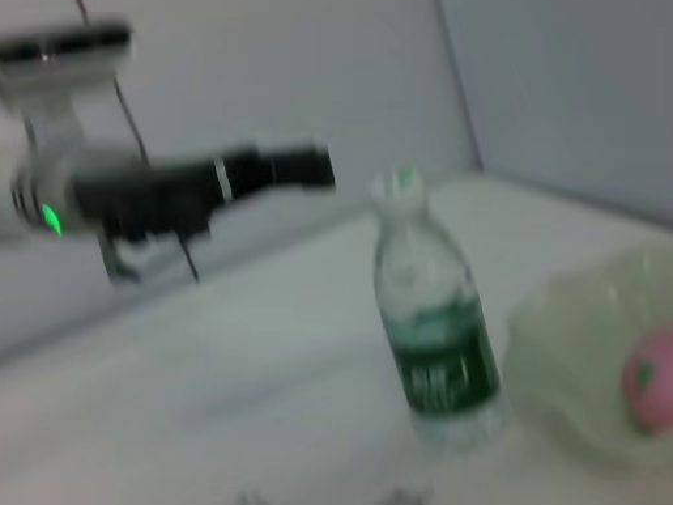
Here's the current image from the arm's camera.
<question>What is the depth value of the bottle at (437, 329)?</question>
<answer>Approximately 0.445 m.</answer>
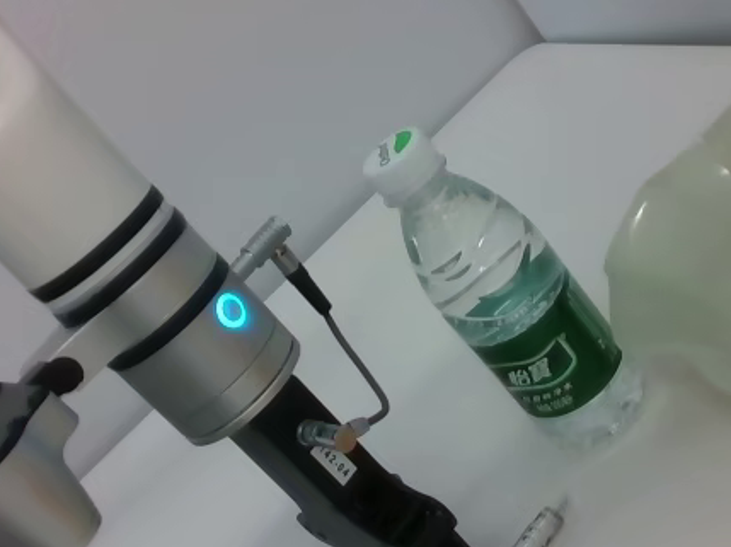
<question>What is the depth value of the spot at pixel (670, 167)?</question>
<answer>Approximately 0.528 m.</answer>
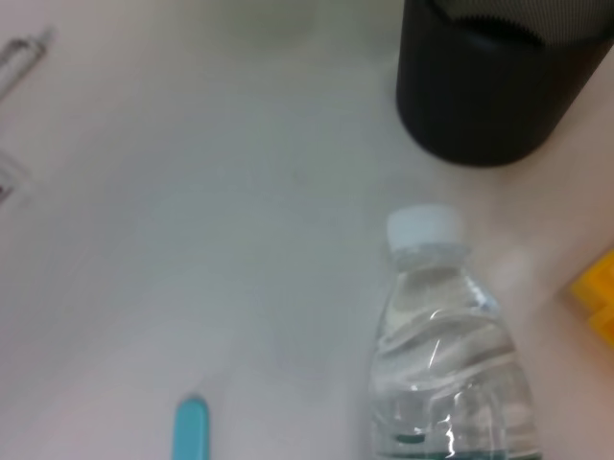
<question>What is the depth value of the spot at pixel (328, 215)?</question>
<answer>Approximately 0.277 m.</answer>
